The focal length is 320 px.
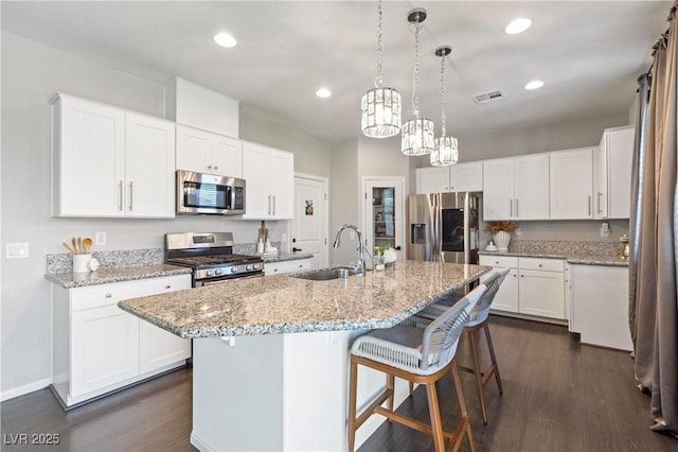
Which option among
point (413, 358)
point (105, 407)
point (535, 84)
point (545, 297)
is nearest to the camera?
point (413, 358)

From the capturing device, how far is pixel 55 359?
252 cm

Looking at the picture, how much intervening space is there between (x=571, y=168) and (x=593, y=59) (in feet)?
5.73

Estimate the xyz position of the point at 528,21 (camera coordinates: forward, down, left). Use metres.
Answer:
(2.28, -1.44, -1.34)

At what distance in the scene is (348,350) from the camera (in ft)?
5.78

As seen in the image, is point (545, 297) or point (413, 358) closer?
point (413, 358)

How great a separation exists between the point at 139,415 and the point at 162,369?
60 cm

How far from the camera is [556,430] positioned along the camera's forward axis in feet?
6.57

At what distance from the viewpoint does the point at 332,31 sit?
2.40m

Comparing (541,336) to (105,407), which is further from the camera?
(541,336)

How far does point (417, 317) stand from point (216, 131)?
283 centimetres

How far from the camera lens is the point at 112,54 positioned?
272 cm

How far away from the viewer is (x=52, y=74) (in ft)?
8.70

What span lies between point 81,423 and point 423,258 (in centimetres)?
423

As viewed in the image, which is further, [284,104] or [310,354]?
[284,104]

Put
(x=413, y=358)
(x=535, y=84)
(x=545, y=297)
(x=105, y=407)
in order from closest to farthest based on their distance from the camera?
(x=413, y=358), (x=105, y=407), (x=535, y=84), (x=545, y=297)

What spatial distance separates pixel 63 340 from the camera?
237 centimetres

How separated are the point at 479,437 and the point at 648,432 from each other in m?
1.06

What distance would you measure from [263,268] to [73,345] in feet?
5.39

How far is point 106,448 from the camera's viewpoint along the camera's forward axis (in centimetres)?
186

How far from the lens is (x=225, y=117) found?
358 centimetres

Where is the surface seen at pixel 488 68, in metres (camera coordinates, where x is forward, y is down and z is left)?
(2.96, -1.45, -1.38)

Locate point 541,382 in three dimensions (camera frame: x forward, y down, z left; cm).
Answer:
(261, 127, -164)
